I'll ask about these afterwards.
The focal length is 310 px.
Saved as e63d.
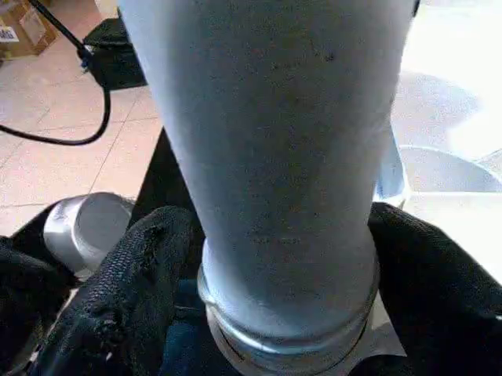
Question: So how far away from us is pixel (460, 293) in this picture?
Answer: It's 6.1 cm away.

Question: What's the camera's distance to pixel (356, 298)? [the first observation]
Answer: Maybe 7.5 cm.

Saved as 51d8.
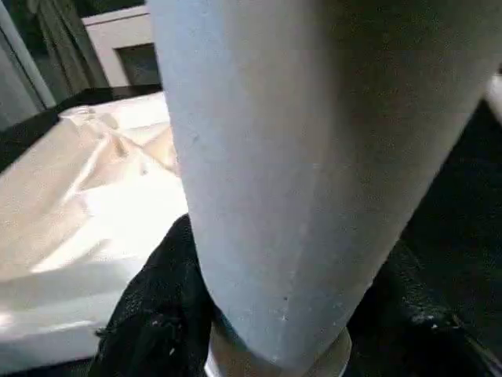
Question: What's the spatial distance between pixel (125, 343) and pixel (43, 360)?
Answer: Straight line: 28.5 cm.

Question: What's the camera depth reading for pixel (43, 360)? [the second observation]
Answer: It's roughly 26.7 cm from the lens.

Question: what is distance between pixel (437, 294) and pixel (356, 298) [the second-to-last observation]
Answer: Roughly 1.8 cm in a straight line.

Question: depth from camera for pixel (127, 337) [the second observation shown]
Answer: The depth is 5.9 cm.

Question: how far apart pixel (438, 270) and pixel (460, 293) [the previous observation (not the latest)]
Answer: About 0.6 cm apart.

